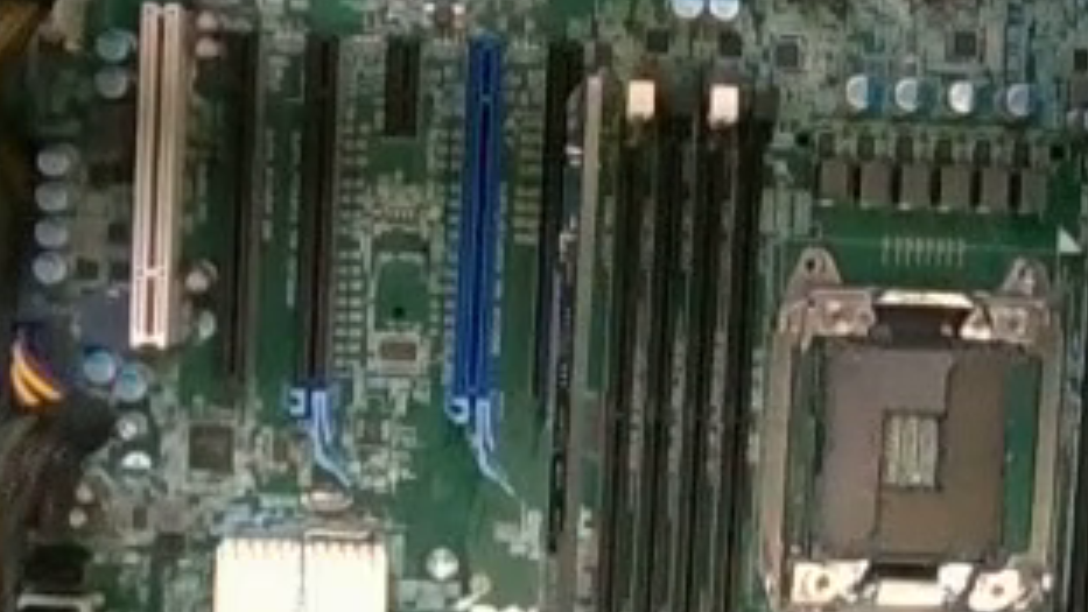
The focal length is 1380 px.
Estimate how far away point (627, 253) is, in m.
0.355
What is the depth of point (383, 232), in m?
0.356
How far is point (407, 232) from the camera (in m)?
0.356
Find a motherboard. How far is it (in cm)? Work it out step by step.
Pixel: (495, 236)
Endpoints: (19, 311), (1086, 355)
Apparent span = √((1086 − 19)² + (355 − 311)²) = 1068 px
Actual span ≈ 27.7 cm
Distance = focal length × actual span ÷ apparent span = 1380 × 27.7 ÷ 1068 = 35.8 cm
